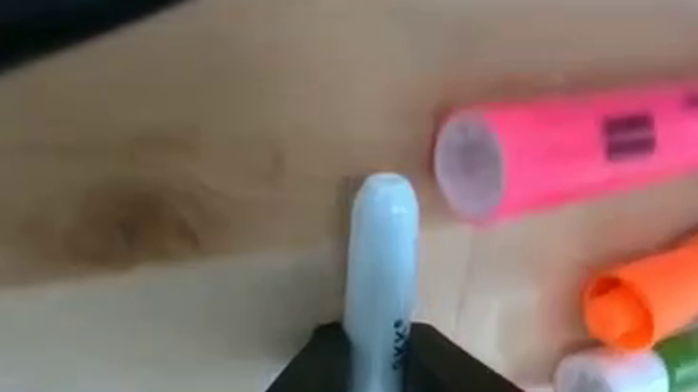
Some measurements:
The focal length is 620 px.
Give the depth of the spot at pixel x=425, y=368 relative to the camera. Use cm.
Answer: 8.7 centimetres
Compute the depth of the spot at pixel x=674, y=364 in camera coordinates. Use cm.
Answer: 14.4 centimetres
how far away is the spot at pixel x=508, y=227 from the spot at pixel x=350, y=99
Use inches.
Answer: 1.8 inches
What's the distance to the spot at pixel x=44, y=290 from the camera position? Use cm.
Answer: 8.0 centimetres
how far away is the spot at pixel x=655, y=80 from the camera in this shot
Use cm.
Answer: 12.6 centimetres
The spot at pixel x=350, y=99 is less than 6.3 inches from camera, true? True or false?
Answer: true
